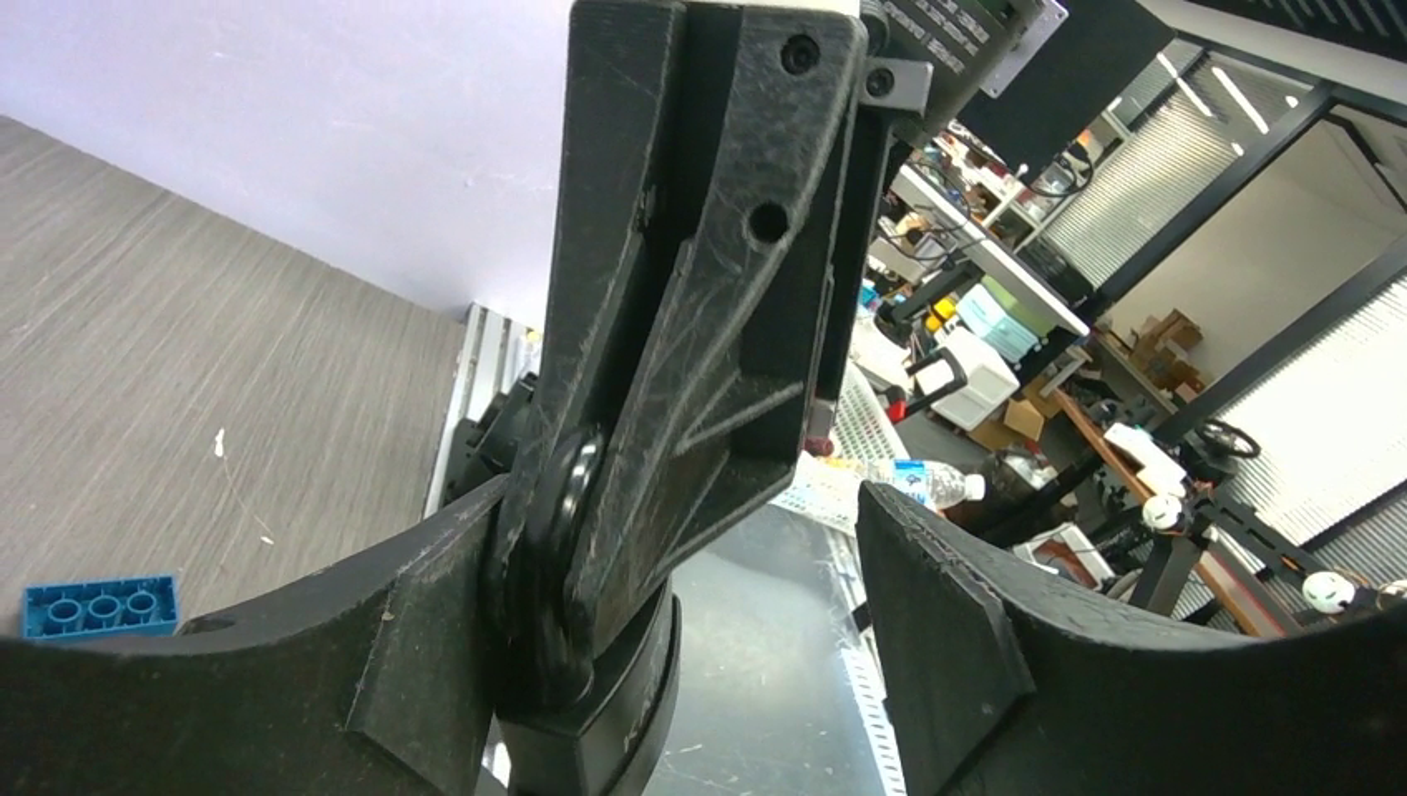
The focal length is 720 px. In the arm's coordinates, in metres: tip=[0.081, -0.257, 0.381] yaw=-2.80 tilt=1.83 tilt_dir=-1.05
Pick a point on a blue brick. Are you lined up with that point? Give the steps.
Blue brick: pixel (75, 612)
Spot straight below the gripper: (688, 488)
Gap right in the picture ≈ -0.167 m
Gap up in the picture ≈ 0.144 m (measured in the arm's xy plane; from this camera angle, the point appears below the landing spot)
Picture right, in the arm's axes = (cos(yaw), sin(yaw)) = (cos(-2.80), sin(-2.80)) = (-0.942, -0.335)
Picture up, in the arm's axes = (-sin(yaw), cos(yaw)) = (0.335, -0.942)
Move = gap right × picture right + gap up × picture up = -0.167 × (-0.942, -0.335) + 0.144 × (0.335, -0.942) = (0.206, -0.080) m
Goal = tip + move = (0.081, -0.257) + (0.206, -0.080) = (0.287, -0.337) m
Length of the move = √(0.206² + (-0.080)²) = 0.221 m
Lined up (within 0.02 m)? 0.221 ≥ 0.02, so no
